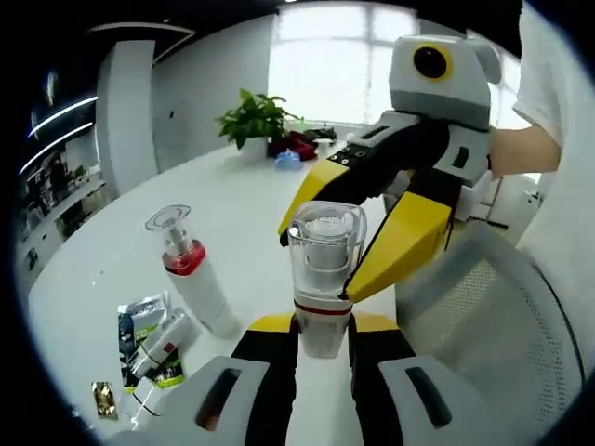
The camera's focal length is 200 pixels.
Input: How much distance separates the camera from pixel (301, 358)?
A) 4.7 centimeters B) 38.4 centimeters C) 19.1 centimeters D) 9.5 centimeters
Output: C
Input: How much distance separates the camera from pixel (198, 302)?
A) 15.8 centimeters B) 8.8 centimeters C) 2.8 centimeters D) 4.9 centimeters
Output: A
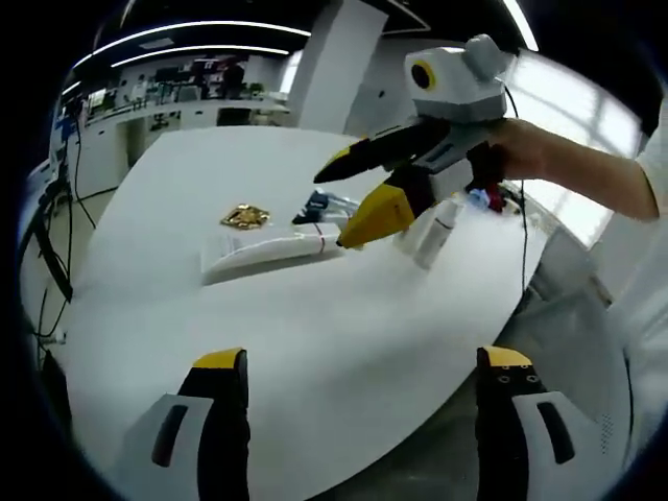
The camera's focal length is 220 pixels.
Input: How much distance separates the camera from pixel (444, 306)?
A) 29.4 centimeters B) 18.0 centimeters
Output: A
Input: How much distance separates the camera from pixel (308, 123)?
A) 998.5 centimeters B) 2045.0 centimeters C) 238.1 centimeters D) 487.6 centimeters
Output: C
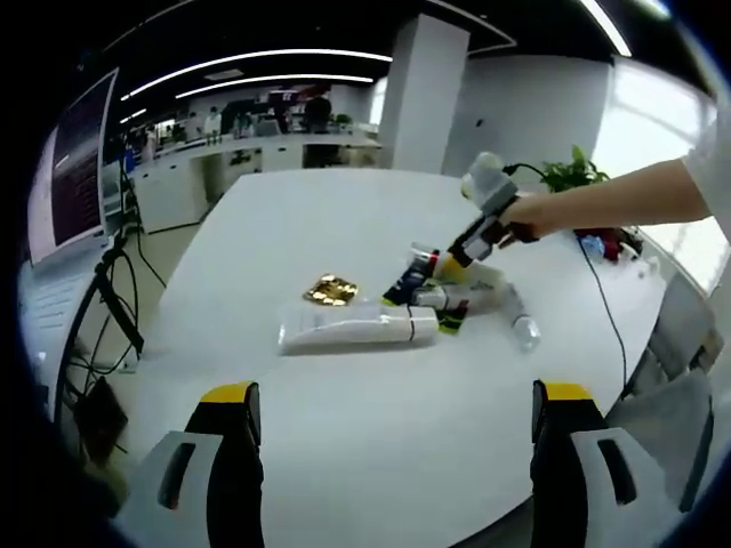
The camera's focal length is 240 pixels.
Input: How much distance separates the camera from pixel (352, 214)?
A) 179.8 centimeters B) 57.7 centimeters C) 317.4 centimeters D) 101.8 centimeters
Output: B
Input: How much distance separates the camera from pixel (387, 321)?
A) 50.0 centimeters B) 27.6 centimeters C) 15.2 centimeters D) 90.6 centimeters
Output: B
